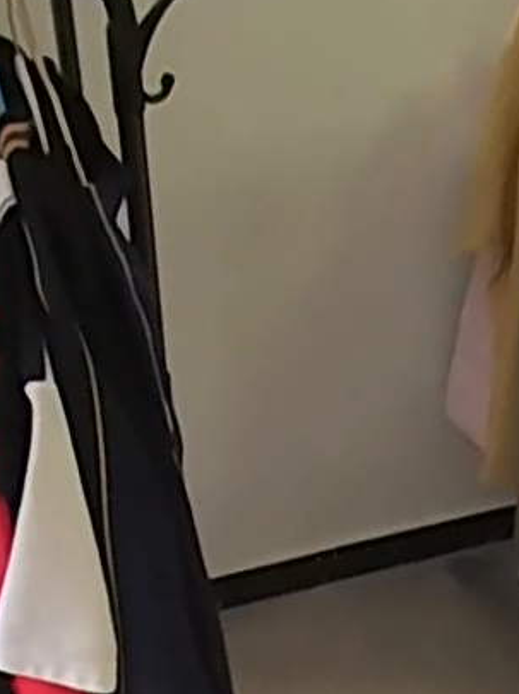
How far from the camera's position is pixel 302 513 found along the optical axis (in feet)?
6.628

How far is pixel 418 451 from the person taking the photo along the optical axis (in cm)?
204.4

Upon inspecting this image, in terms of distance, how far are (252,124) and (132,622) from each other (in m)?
0.990

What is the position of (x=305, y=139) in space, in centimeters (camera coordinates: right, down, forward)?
(6.8, -31.1, 174.6)

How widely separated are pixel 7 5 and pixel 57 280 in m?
0.227

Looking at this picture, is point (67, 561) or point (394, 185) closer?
point (67, 561)

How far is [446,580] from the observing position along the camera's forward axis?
6.816ft

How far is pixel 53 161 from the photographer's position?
2.653 ft

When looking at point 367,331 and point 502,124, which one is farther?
point 367,331

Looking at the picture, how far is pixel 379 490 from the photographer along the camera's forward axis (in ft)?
6.713

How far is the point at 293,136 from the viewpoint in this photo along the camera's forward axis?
1.725 meters

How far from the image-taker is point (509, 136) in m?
1.503

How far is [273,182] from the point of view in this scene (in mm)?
1759

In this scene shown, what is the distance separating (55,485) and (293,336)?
3.916 ft

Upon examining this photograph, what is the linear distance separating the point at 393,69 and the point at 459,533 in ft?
2.759

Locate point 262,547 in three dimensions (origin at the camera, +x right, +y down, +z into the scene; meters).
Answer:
(0.007, 0.367, 2.017)

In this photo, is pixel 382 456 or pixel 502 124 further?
pixel 382 456

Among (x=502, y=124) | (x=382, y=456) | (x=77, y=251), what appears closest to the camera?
(x=77, y=251)

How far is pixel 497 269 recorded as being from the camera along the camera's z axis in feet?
5.310

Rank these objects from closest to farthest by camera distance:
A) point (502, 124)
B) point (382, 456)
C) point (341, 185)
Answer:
point (502, 124)
point (341, 185)
point (382, 456)

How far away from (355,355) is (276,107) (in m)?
0.492

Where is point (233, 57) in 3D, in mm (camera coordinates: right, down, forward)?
(-37, -389, 1565)

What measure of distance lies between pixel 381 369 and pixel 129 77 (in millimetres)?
1169
